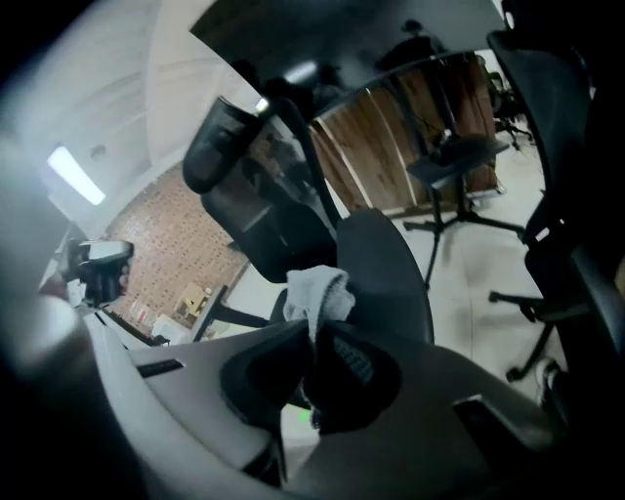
line length the surface at (231, 289) to the surface at (325, 135) = 289.3 cm
the surface at (283, 138) distance from viewpoint = 33.1 cm
3D distance between the surface at (307, 164) and the surface at (401, 229) = 107.5 cm
